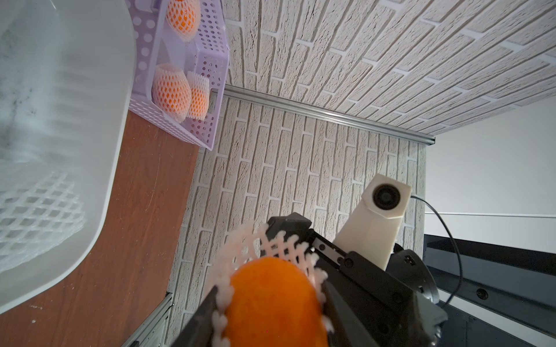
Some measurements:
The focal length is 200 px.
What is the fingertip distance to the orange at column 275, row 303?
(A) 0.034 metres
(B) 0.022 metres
B
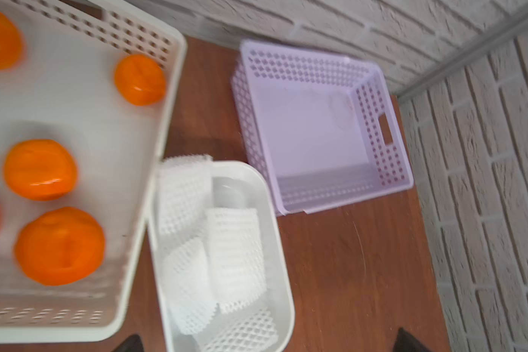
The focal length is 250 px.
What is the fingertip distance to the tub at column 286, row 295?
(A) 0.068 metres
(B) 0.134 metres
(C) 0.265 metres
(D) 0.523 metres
C
